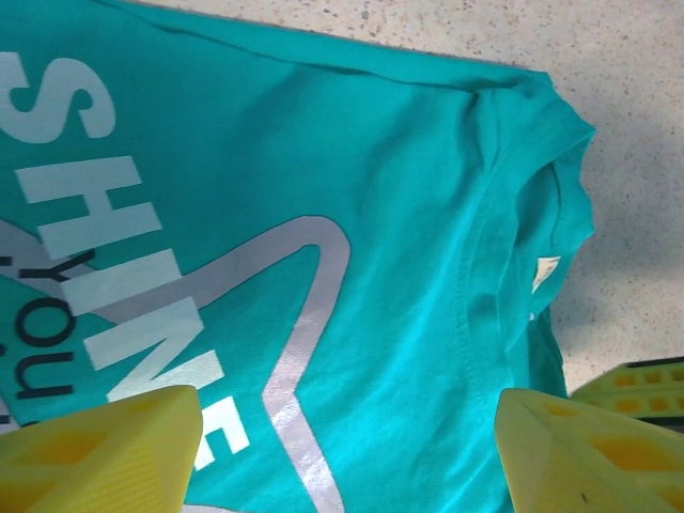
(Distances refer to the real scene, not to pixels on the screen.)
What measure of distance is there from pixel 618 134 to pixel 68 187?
1.207 feet

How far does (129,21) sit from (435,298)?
0.521 feet

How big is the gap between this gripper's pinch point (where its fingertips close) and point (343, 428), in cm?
7.9

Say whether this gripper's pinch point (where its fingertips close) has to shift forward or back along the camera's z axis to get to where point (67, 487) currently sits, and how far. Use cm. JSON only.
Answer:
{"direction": "back", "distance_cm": 3.8}

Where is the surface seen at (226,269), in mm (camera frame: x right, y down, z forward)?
(-41, 5, 149)

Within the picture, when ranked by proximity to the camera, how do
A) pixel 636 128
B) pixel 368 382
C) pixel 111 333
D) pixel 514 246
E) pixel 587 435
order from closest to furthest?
pixel 587 435 < pixel 111 333 < pixel 368 382 < pixel 514 246 < pixel 636 128

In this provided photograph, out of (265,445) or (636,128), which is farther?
(636,128)

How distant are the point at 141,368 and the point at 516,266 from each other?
0.576 ft

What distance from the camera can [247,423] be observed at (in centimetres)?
14.7

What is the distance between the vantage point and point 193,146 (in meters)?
0.150

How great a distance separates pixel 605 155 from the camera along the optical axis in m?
0.314

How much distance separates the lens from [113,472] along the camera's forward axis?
0.201ft

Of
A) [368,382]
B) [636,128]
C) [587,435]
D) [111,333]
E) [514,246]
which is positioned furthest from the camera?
[636,128]

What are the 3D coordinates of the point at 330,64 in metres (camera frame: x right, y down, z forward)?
(-0.005, -0.086, 0.185)

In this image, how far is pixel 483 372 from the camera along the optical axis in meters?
0.197

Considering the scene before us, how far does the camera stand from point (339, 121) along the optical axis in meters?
0.179

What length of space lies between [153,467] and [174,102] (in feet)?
0.403

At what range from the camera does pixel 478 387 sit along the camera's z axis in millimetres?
196

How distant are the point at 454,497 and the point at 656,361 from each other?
0.405ft

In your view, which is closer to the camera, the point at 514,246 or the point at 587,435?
the point at 587,435

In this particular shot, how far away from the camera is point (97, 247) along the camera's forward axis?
13.3cm

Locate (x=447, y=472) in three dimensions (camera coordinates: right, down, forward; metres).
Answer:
(0.049, 0.100, 0.190)

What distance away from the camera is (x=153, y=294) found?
0.138 m

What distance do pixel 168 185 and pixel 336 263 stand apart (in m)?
0.067

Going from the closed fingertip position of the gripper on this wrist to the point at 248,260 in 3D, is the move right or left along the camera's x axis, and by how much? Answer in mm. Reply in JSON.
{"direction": "left", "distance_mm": 35}

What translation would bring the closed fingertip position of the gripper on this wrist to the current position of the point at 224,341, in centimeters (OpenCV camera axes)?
(-4.2, -0.4, 5.2)
